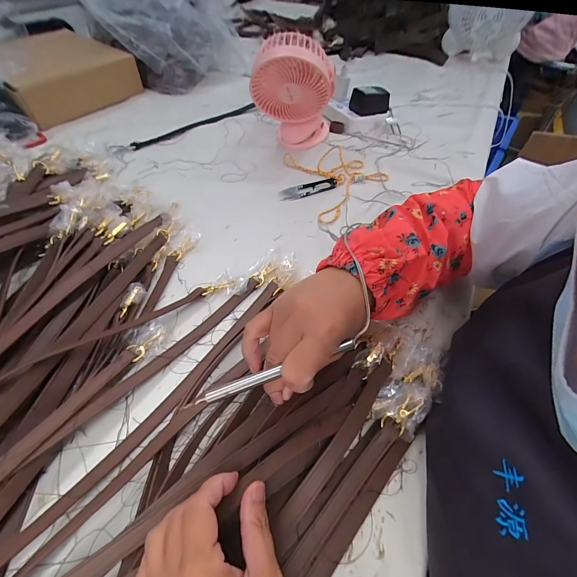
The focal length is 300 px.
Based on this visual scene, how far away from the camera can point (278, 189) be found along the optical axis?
53.3 centimetres

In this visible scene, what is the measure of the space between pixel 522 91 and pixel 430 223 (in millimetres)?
2015

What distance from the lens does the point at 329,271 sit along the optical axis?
28.6cm

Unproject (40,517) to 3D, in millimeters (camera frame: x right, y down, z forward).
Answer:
(-196, 181, 240)

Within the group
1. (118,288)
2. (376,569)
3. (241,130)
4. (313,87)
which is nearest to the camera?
(376,569)

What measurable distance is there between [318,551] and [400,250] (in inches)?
10.20

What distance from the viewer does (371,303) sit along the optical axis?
276 mm

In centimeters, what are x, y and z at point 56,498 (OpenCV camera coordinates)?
(-19.3, 17.5, 25.2)

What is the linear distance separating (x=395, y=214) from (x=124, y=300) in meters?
0.331

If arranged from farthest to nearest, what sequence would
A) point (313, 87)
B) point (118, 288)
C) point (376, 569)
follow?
point (313, 87)
point (118, 288)
point (376, 569)

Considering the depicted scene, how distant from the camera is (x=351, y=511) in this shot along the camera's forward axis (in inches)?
9.97

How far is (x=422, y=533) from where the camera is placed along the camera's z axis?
244mm

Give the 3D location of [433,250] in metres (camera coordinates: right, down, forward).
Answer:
(0.139, -0.037, 0.290)

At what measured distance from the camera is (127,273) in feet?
1.284

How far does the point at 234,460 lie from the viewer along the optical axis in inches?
10.56

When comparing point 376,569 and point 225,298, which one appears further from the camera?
point 225,298

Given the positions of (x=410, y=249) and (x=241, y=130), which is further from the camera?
(x=241, y=130)

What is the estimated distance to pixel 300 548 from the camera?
0.240 metres

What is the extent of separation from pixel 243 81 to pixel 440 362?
2.856 feet

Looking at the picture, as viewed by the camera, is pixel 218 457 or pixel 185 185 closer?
pixel 218 457

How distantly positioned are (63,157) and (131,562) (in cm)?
57.2

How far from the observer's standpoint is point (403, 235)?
28.5cm

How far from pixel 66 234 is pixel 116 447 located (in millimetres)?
276
